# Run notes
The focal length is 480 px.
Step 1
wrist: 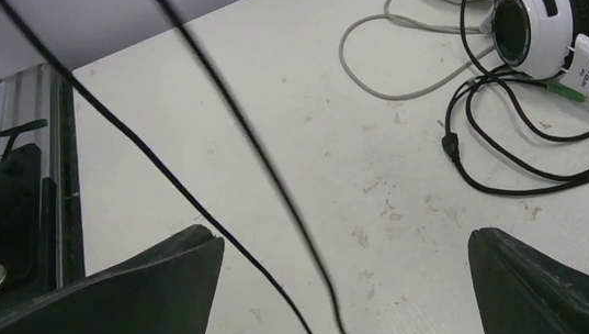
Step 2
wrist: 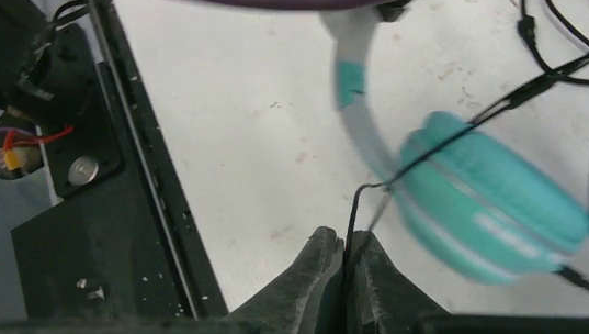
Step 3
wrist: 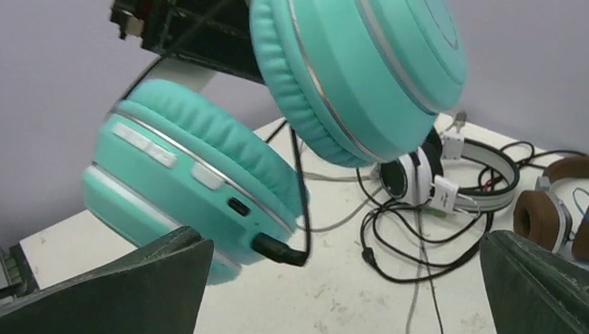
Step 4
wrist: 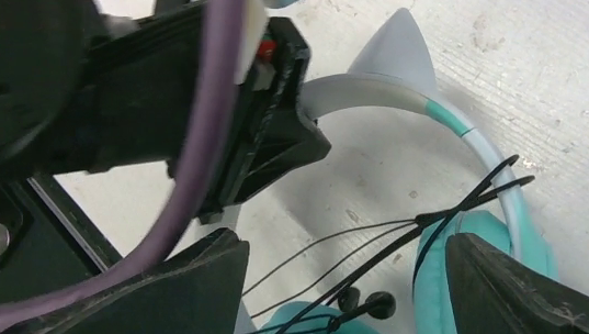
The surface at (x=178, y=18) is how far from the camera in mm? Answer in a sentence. The surface at (x=178, y=18) sits about 180 millimeters away.
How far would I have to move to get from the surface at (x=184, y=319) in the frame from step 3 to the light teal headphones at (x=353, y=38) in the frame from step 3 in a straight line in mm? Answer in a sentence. The distance is about 93 millimeters.
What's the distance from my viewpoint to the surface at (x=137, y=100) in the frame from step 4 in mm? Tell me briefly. Maybe 178 millimeters.
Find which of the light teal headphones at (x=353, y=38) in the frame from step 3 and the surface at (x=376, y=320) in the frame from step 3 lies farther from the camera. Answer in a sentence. My answer is the surface at (x=376, y=320) in the frame from step 3.
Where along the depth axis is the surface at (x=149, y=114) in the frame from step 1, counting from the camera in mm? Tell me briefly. Roughly 579 millimeters.
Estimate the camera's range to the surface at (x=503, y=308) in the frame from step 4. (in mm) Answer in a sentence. The camera is 89 millimeters from the surface at (x=503, y=308) in the frame from step 4.
